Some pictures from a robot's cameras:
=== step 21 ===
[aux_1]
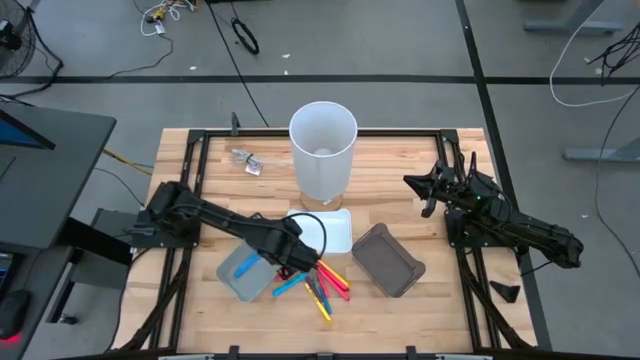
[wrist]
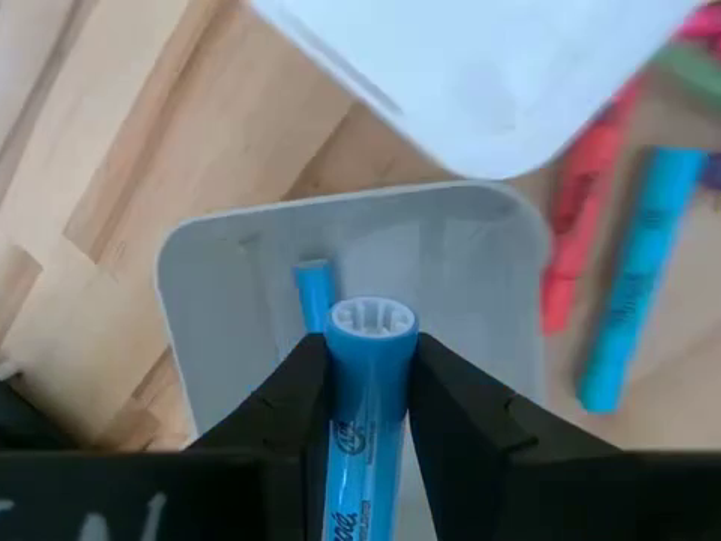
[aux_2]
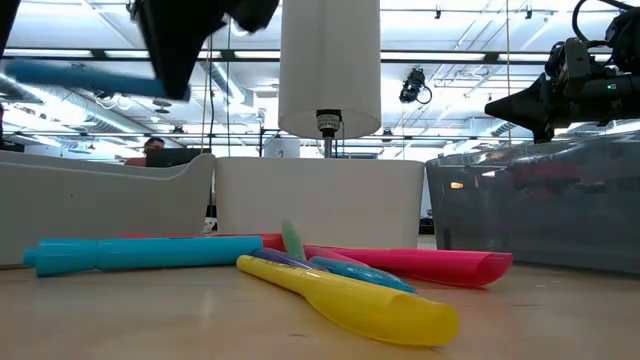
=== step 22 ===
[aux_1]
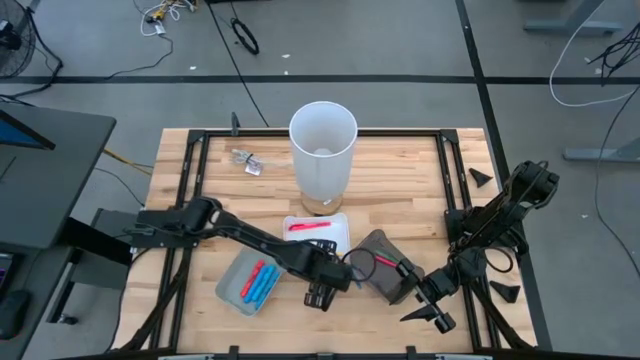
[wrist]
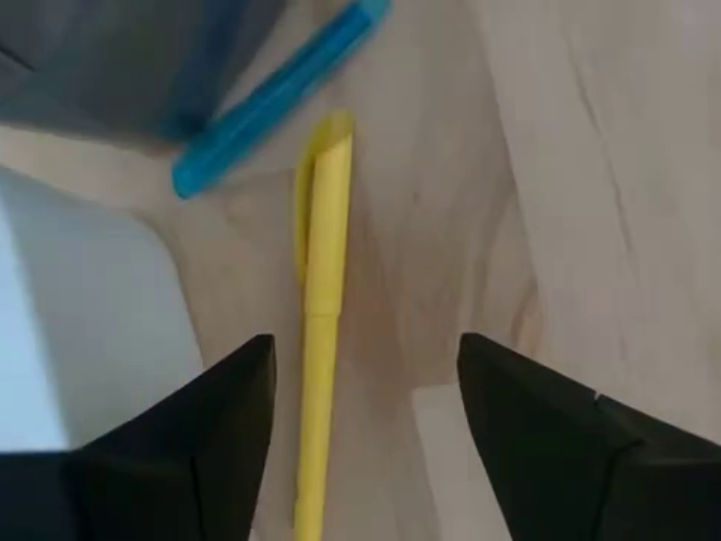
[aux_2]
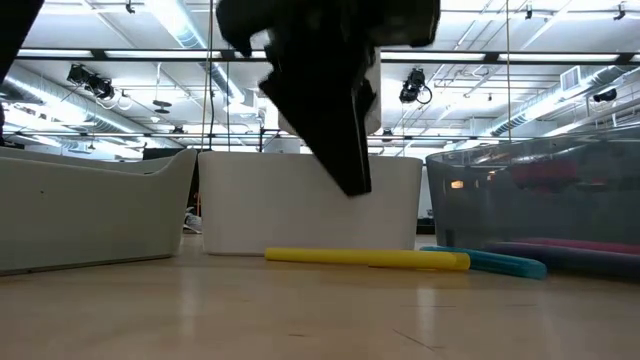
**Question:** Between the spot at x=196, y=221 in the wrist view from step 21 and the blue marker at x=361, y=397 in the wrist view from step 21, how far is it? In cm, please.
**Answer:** 10.8cm

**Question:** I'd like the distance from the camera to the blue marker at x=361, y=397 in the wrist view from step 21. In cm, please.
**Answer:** 9.3cm

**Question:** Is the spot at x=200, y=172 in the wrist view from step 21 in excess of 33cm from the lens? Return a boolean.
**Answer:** false

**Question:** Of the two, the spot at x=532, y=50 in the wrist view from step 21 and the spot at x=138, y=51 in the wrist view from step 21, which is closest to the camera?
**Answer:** the spot at x=532, y=50 in the wrist view from step 21

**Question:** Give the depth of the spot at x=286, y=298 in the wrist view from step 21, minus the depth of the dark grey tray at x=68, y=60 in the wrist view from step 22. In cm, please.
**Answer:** 17.5cm

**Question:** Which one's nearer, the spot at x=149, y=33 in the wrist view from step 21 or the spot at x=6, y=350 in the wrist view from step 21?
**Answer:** the spot at x=149, y=33 in the wrist view from step 21

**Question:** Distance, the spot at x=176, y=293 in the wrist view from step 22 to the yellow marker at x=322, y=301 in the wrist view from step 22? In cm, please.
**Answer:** 4.7cm

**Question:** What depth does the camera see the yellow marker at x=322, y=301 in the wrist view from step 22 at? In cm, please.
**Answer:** 15.0cm

